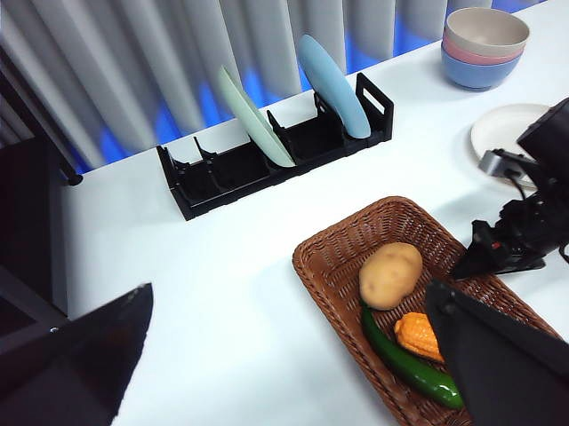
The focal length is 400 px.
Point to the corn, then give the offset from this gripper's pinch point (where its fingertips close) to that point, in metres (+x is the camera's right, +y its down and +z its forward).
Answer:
(418, 335), offset (0.145, 0.113, 0.331)

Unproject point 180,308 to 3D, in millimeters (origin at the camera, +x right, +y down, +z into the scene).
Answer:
(-162, 140, 596)

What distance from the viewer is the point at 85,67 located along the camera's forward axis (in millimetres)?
708

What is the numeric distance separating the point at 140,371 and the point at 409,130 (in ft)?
2.034

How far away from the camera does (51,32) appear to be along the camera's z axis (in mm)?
662

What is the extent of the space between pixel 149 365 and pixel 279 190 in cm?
34.9

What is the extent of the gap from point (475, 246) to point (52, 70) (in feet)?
2.395

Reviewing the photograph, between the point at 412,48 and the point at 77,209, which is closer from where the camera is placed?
the point at 77,209

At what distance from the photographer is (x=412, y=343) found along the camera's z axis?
0.464 metres

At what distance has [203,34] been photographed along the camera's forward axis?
0.744 meters

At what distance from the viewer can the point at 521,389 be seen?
0.088m

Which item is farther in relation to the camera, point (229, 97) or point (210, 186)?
point (210, 186)

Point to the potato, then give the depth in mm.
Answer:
[390, 274], 514 mm

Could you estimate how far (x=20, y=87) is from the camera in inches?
26.64

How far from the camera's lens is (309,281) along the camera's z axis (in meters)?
0.522

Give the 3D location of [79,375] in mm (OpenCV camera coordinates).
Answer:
(-48, 36, 91)

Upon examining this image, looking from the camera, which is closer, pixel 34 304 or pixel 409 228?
pixel 34 304

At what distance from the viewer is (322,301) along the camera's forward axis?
19.83 inches

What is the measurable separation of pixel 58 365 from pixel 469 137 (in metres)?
0.787
